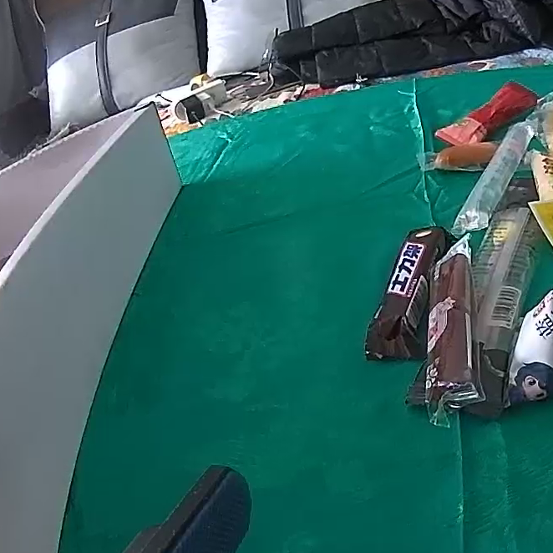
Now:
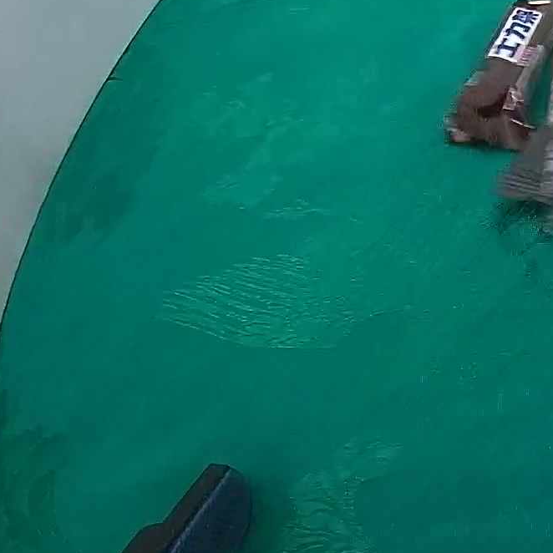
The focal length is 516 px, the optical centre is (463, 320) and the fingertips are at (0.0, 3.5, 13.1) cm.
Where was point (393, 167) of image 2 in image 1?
[329, 376]
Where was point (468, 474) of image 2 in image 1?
out of view
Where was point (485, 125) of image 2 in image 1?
[389, 345]
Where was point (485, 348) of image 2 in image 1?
[370, 486]
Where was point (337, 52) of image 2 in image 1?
[295, 284]
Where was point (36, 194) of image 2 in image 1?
[93, 378]
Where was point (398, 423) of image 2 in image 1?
[318, 527]
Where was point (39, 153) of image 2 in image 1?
[91, 351]
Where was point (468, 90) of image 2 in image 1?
[375, 321]
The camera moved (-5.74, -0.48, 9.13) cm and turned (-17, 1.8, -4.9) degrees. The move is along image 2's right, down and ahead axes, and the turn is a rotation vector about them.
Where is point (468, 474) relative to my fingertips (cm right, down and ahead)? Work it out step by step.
Same point in image 1: out of view, so can't triangulate
Depth by eye ≈ 11.4 cm
Right of the camera = (x - centre x) × depth / focal length = (468 - 463) × 11.4 / 516 = 0.1 cm
Down from the camera = (y - centre y) × depth / focal length = (474 - 320) × 11.4 / 516 = 3.4 cm
Offset = (right, down, depth) - fingertips = (0.1, 3.4, 11.4) - (0.0, 3.5, 13.1) = (0.1, -0.1, -1.7) cm
Between the fingers? yes
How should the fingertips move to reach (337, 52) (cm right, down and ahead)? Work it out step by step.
Same point in image 1: (295, 284)
Lens distortion: too large to triangulate
Depth by eye ≈ 20.7 cm
Right of the camera ≈ -5.8 cm
Down from the camera ≈ -12.2 cm
Offset = (right, down, depth) - fingertips = (-5.8, -12.2, 20.7) - (0.0, 3.5, 13.1) = (-5.8, -15.7, 7.6) cm
Between the fingers? no
